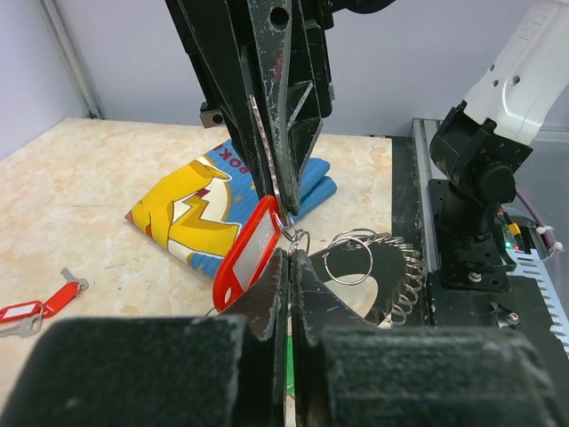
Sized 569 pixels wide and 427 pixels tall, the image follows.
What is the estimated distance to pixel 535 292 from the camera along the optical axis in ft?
1.186

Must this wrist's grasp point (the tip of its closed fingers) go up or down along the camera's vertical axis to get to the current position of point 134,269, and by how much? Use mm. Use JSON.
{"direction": "down", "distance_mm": 49}

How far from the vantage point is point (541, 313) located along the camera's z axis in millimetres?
342

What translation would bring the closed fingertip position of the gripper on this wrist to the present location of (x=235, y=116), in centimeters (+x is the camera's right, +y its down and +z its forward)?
(-2.3, -5.9, -0.6)

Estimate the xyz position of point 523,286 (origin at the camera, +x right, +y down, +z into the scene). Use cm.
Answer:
(25.0, 7.8, 36.7)

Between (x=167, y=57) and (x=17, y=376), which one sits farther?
(x=167, y=57)

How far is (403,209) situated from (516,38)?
24.8 cm

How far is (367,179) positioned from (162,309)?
0.346 m

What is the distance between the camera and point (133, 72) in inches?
29.41

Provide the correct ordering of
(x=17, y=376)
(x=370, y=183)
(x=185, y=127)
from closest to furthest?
1. (x=17, y=376)
2. (x=370, y=183)
3. (x=185, y=127)

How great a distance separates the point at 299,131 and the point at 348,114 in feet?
1.815

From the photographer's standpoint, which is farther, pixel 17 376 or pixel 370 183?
pixel 370 183

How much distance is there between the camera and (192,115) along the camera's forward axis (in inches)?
30.85

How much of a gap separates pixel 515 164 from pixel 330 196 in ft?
0.774

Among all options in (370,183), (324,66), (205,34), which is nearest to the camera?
(205,34)

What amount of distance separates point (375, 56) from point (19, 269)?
63.6 centimetres

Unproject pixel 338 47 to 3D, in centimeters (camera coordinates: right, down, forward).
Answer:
(8.9, -30.1, 62.5)

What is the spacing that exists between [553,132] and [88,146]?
85.4cm

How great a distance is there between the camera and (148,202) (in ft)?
1.549

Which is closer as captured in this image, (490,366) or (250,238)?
(490,366)

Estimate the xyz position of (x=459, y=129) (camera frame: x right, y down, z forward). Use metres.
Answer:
(0.175, -0.087, 0.355)

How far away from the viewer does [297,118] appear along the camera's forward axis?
190 mm

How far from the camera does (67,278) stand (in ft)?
1.351

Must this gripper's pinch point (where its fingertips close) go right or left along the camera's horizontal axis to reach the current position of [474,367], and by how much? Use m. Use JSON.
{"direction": "right", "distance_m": 0.016}

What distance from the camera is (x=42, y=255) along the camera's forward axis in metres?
0.444

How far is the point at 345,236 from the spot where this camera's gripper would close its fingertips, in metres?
0.307

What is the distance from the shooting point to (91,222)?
49.0 centimetres
